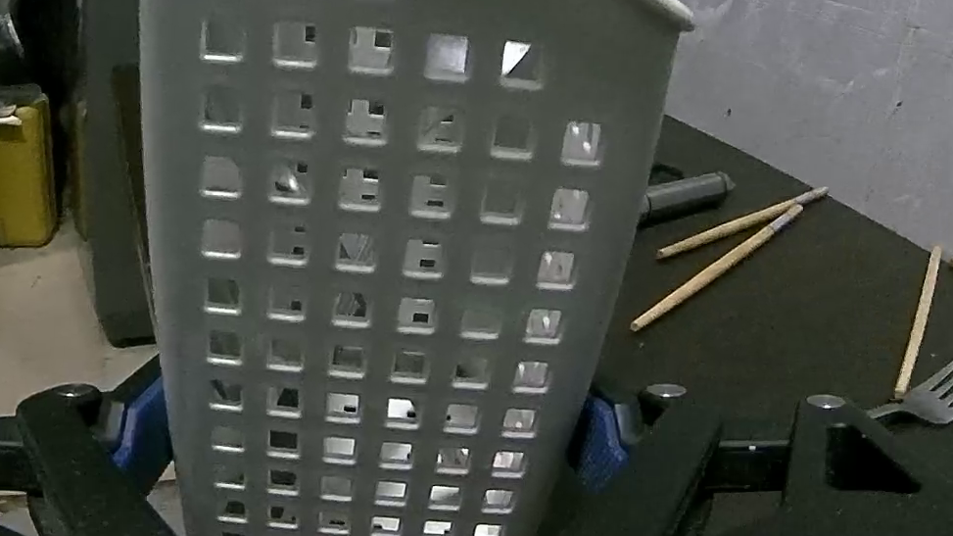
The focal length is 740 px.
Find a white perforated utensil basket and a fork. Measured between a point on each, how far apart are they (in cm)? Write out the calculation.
White perforated utensil basket: at (403, 91), depth ≈ 8.8 cm
Fork: at (936, 401), depth ≈ 23.9 cm
Offset in the image plane ≈ 26.6 cm
Depth offset = 23.9 - 8.8 = 15.1 cm
Straight-line distance = sqrt(offset in the image plane^2 + depth offset^2) = sqrt(26.6^2 + 15.1^2) = 30.6 cm
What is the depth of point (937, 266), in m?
0.37
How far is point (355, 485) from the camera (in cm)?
11.2
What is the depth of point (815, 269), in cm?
36.2
